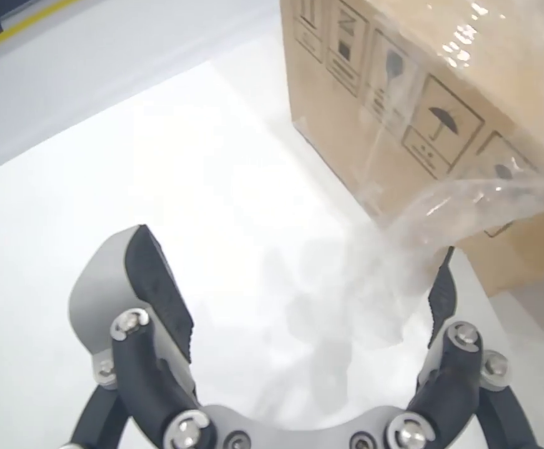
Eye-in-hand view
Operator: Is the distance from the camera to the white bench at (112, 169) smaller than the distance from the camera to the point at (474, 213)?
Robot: No
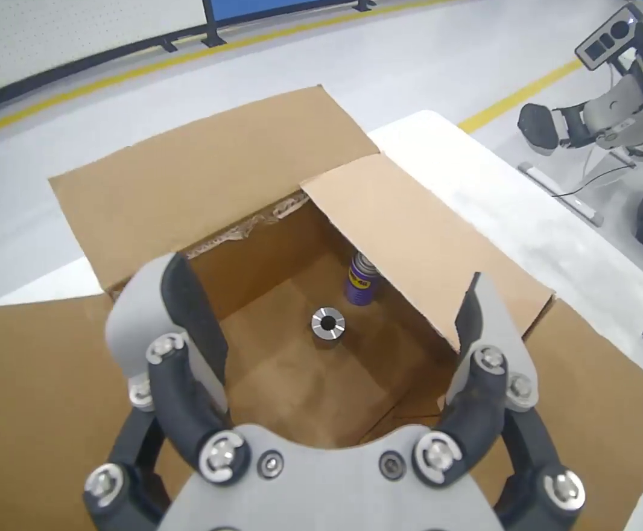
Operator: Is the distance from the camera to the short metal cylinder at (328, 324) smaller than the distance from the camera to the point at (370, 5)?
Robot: Yes
